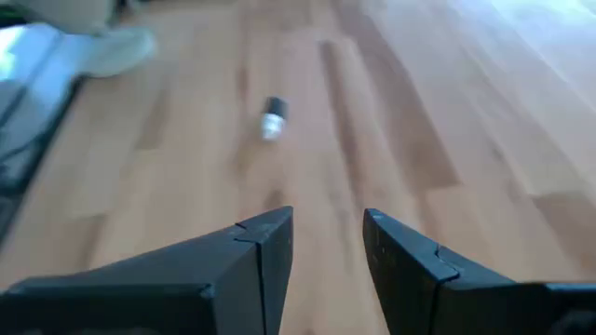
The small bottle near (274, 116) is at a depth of 29.5 centimeters.
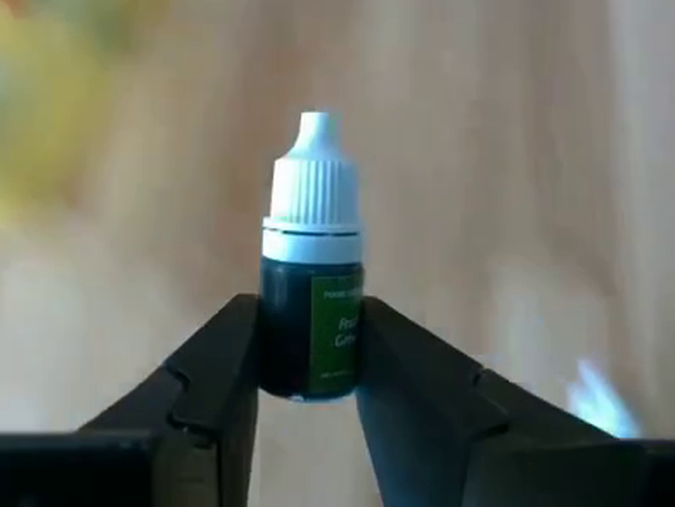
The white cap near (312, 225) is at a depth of 9.3 centimeters.
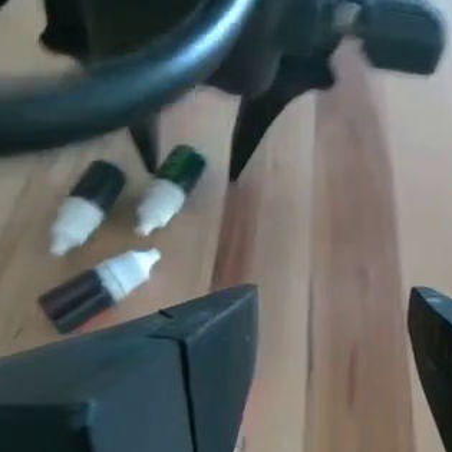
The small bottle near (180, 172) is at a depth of 22.6 centimeters.
